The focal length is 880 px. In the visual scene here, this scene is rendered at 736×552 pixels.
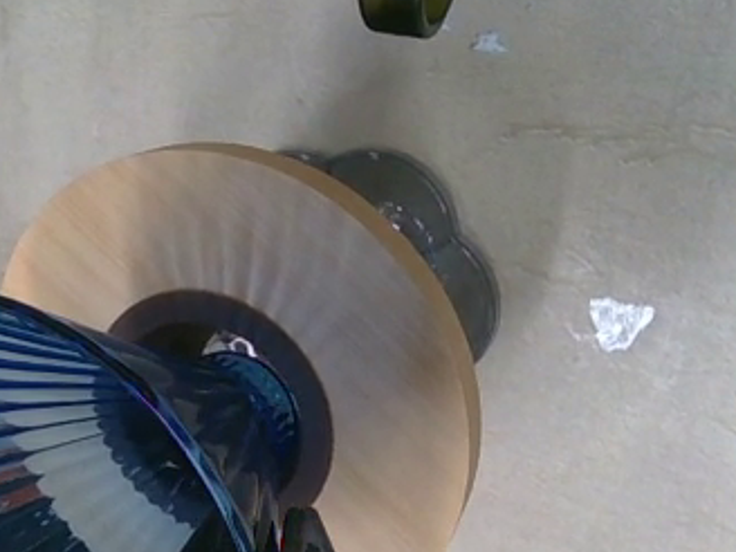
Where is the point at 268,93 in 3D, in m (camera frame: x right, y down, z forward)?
(-0.031, -0.055, 0.272)

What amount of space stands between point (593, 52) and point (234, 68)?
0.345ft

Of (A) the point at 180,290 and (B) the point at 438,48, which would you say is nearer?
(A) the point at 180,290

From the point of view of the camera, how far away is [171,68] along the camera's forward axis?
28.0 centimetres

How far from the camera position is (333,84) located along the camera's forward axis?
26.4 cm

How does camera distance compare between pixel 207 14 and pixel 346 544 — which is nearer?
pixel 346 544

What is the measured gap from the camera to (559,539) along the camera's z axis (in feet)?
0.916

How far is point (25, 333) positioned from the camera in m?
0.148

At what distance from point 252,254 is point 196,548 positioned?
0.076 meters

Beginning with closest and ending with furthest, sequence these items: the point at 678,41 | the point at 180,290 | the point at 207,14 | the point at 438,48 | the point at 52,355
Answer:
the point at 52,355 → the point at 180,290 → the point at 678,41 → the point at 438,48 → the point at 207,14

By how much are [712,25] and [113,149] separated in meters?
0.184

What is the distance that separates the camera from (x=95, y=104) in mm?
293

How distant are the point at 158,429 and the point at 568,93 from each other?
14.0 cm

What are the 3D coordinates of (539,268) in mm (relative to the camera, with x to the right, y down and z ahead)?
(49, -2, 258)

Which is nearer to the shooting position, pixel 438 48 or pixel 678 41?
pixel 678 41

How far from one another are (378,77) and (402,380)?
11.4cm

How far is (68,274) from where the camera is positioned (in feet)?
0.643

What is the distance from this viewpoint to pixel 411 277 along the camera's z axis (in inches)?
6.71

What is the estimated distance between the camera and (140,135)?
291mm

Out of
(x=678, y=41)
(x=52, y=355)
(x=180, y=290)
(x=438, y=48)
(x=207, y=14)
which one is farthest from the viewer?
(x=207, y=14)

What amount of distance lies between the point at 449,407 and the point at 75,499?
0.266ft

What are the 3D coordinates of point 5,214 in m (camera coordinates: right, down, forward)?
(-0.134, -0.023, 0.319)

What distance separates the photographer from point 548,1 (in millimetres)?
239
